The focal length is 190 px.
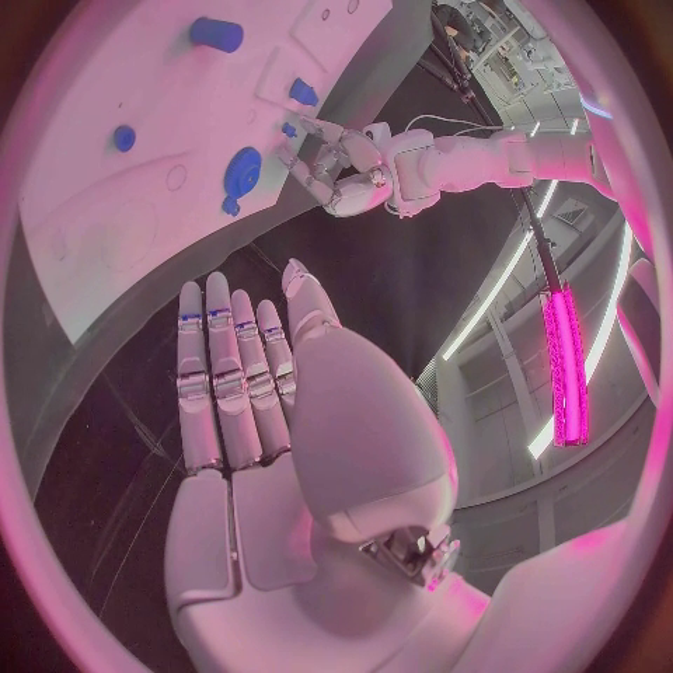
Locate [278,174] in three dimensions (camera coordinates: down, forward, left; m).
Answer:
(-0.239, 0.296, 0.095)

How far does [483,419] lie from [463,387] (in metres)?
0.546

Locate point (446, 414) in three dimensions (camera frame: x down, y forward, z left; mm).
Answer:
(652, 1678, -1210)

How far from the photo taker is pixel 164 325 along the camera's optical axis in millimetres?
617

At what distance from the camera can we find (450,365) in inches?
92.85

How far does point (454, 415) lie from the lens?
1.809 m

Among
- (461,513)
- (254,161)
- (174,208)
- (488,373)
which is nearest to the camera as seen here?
(174,208)

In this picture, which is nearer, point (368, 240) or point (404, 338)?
point (368, 240)

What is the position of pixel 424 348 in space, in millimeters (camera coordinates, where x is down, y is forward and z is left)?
(67, 1161, -625)

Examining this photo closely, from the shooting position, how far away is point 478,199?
0.716 metres

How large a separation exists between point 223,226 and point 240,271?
0.743m

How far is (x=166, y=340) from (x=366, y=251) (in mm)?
988

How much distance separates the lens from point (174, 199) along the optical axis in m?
0.137

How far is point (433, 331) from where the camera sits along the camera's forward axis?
1.100 metres

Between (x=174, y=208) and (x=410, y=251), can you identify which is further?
(x=410, y=251)

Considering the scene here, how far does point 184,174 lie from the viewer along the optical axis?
129 mm

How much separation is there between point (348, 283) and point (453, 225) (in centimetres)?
63.4

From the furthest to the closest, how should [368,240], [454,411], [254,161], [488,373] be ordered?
[488,373], [454,411], [368,240], [254,161]

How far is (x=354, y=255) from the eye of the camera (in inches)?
37.22

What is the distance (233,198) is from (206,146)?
0.082 m

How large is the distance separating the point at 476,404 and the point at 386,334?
242.1 cm

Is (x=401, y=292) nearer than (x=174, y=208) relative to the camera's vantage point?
No

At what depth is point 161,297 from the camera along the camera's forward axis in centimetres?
20.8
